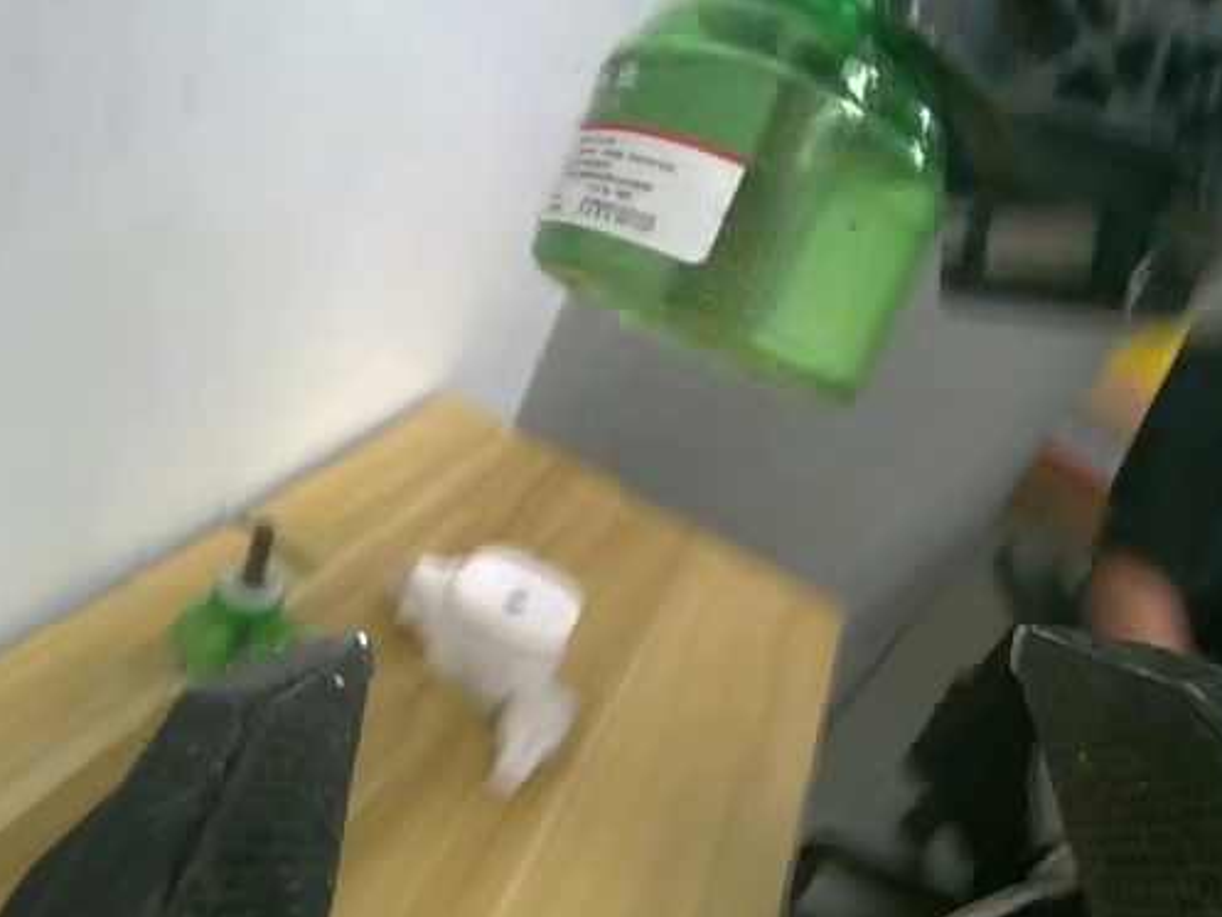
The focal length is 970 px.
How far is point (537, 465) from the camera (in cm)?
60.5
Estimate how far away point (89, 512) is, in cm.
34.2
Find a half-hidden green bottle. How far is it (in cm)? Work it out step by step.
Location: (748, 192)
Edges: (595, 89), (935, 230)
Apparent size = √((935 − 595)² + (230 − 89)²) = 368 px
Actual size ≈ 5.6 cm
Distance from the camera = focal length × actual size ÷ apparent size = 970 × 5.6 ÷ 368 = 14.8 cm
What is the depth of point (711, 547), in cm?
61.9
